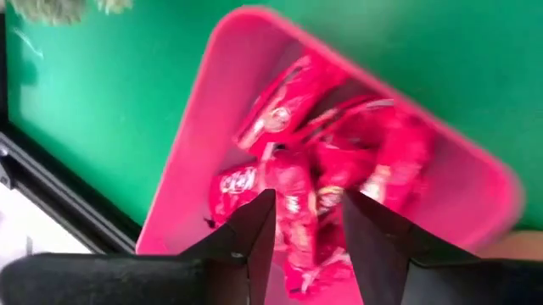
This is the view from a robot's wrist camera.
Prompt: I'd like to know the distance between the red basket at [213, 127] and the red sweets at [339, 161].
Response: The distance is about 7.1 cm.

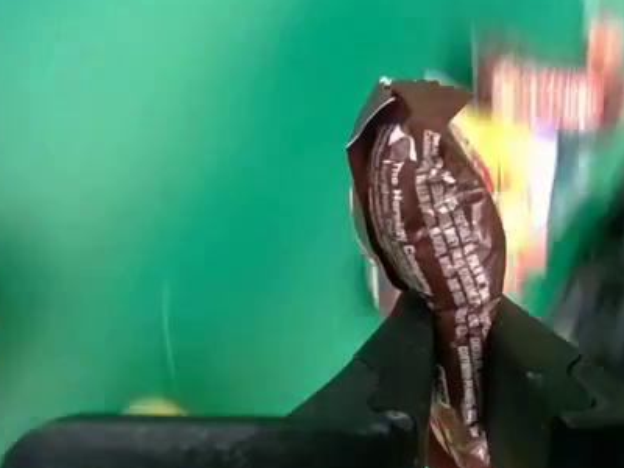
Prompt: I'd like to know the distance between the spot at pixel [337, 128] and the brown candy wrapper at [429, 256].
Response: The distance is about 17.2 cm.

